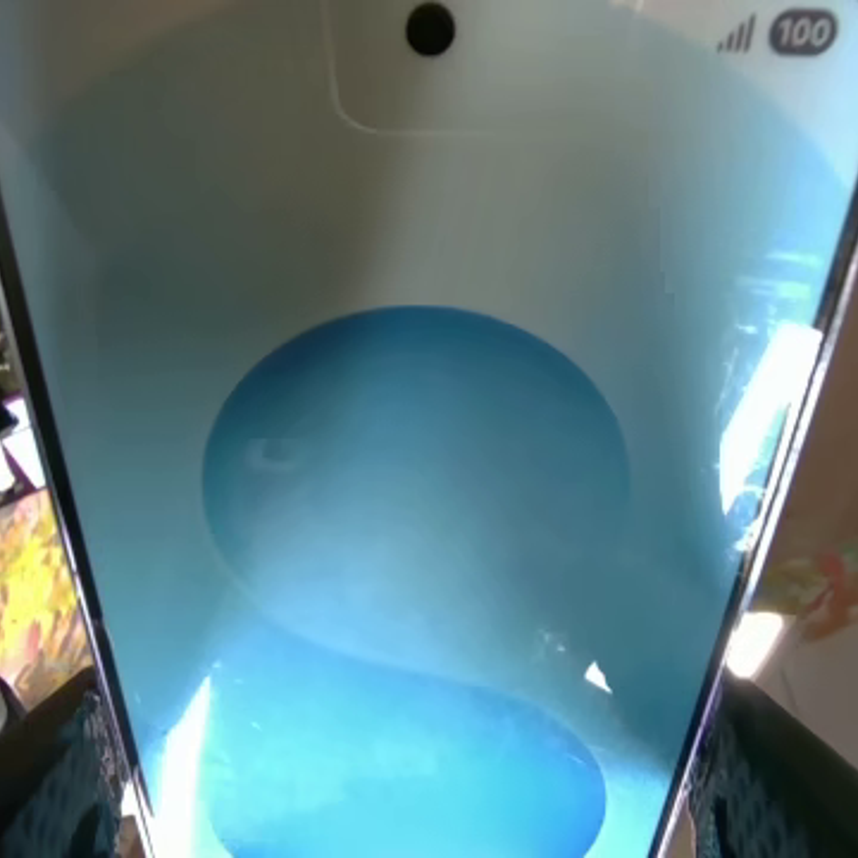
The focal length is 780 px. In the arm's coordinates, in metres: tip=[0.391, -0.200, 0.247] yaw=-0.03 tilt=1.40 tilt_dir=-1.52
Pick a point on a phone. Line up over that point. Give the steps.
Phone: pixel (415, 477)
Spot straight below the gripper: (408, 704)
Offset right in the image ≈ 0.016 m
Offset up in the image ≈ 0.014 m
Image right, in the arm's axes = (cos(yaw), sin(yaw)) = (cos(-0.03), sin(-0.03)) = (1.000, -0.030)
Image up, in the arm's axes = (-sin(yaw), cos(yaw)) = (0.030, 1.000)
Move = offset right · image right + offset up · image up = 0.016 · (1.000, -0.030) + 0.014 · (0.030, 1.000) = (0.016, 0.014) m
Goal = tip + move = (0.391, -0.200) + (0.016, 0.014) = (0.407, -0.186) m
Distance to move = √(0.016² + 0.014²) = 0.021 m
Lined up before the move (within 0.02 m)? 0.021 ≥ 0.02, so no
